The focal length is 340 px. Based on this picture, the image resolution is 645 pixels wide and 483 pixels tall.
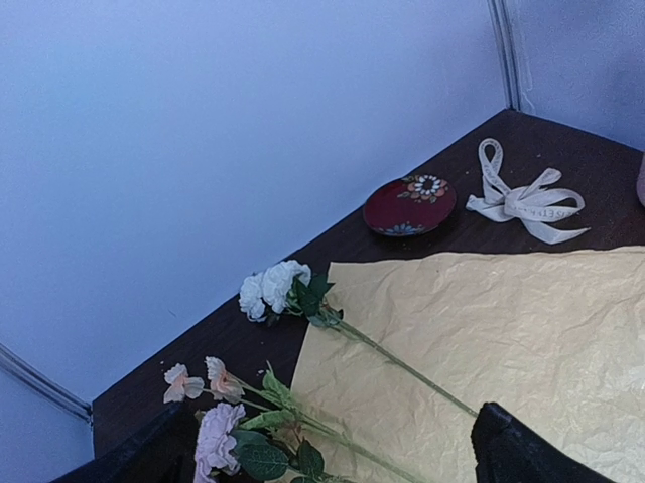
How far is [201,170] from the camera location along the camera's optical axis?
466 mm

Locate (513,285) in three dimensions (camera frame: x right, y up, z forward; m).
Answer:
(0.223, -0.042, 0.375)

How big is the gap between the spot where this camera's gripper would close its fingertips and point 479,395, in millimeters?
276

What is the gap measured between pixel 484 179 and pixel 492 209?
0.09 metres

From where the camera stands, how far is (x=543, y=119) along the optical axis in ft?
1.98

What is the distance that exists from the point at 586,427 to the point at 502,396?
0.313ft

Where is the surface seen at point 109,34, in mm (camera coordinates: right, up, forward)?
(-291, 284, 316)

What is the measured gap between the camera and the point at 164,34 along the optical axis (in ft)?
1.16

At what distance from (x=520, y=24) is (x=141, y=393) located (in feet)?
3.41

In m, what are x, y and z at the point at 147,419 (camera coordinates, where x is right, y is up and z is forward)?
(-0.288, -0.263, 0.433)

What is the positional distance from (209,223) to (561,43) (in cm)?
76.5

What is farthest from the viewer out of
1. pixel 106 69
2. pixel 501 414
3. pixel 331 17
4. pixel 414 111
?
pixel 414 111

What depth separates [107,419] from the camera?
1.510 ft

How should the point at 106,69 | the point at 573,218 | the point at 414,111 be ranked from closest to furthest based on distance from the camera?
the point at 106,69, the point at 573,218, the point at 414,111

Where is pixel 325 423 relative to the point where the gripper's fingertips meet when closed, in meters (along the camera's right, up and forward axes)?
(-0.008, -0.139, 0.254)

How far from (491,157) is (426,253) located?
264mm

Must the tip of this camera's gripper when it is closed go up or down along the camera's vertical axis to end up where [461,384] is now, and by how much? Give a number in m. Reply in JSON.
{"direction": "down", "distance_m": 0.088}

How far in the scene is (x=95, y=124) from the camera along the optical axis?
1.184ft

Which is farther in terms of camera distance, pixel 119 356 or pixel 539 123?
pixel 539 123

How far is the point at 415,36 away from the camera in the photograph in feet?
1.71

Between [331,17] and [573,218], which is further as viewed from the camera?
[331,17]

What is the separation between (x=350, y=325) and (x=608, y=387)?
0.32m

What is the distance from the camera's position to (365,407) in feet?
1.13

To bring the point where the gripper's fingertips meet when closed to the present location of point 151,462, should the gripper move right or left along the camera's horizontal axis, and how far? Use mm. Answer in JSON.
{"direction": "left", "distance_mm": 47}

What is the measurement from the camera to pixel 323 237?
1.931 feet

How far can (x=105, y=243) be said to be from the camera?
1.428 ft

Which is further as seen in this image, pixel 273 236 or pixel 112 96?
pixel 273 236
